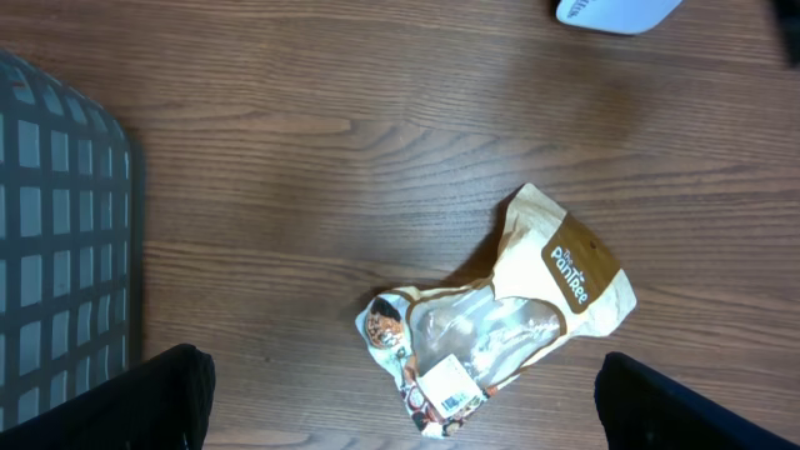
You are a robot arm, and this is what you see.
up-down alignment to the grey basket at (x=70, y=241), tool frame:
down 41 mm
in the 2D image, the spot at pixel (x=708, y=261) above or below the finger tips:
above
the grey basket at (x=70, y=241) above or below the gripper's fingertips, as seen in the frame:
above
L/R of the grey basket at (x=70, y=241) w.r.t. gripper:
left
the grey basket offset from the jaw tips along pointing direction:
139 mm
